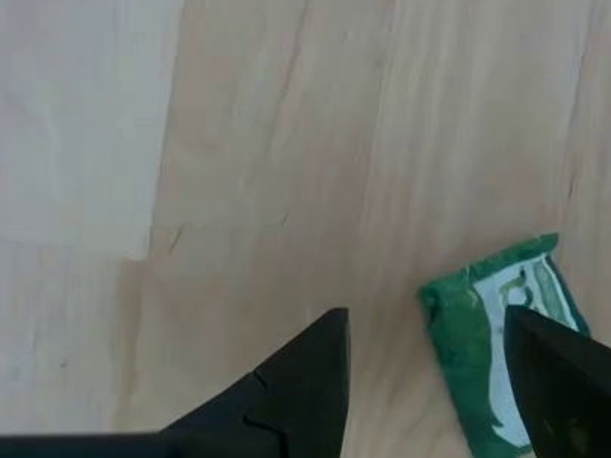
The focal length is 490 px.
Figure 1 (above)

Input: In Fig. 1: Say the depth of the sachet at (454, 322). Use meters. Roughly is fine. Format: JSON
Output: {"answer_m": 0.11}
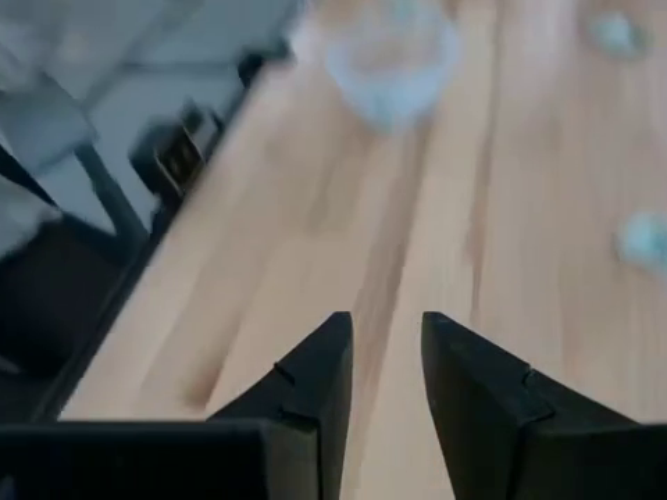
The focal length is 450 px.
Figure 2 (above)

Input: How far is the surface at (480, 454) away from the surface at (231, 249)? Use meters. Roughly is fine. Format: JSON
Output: {"answer_m": 0.28}
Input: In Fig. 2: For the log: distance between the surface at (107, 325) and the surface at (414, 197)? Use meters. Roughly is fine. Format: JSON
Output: {"answer_m": 0.23}
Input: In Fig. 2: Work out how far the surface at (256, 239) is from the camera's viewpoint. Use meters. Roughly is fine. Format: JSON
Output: {"answer_m": 0.33}
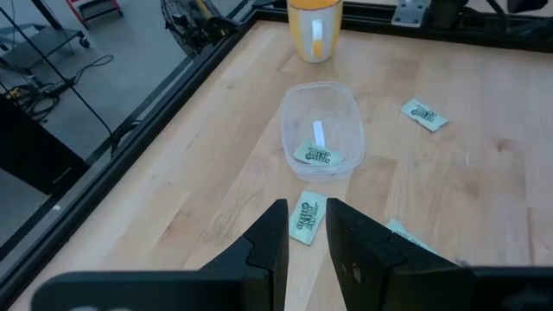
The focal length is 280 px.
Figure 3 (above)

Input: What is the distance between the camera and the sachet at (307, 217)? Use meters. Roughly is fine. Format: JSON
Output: {"answer_m": 0.32}
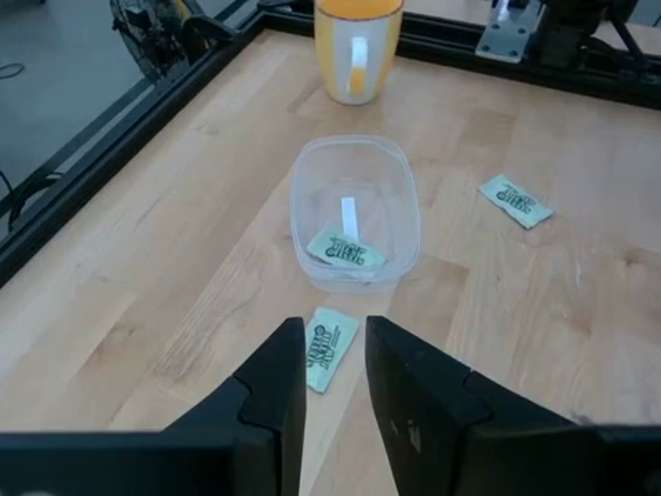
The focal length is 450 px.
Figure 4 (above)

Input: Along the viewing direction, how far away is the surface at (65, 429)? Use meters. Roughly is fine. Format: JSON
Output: {"answer_m": 0.28}
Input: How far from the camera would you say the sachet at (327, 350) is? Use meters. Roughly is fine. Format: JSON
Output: {"answer_m": 0.32}
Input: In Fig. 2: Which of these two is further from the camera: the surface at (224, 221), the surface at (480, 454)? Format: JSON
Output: {"answer": "surface at (224, 221)"}
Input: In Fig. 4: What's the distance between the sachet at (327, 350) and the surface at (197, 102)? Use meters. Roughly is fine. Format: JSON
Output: {"answer_m": 0.34}
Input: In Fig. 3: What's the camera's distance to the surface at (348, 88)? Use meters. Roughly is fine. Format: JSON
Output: {"answer_m": 0.45}
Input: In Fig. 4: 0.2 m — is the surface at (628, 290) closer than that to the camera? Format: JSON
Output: {"answer": false}
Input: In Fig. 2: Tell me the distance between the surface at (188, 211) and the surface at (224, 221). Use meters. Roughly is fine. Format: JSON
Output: {"answer_m": 0.04}
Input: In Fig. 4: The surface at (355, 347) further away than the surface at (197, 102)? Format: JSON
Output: {"answer": false}
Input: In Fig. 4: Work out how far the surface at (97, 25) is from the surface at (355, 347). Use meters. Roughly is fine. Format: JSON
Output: {"answer_m": 2.64}
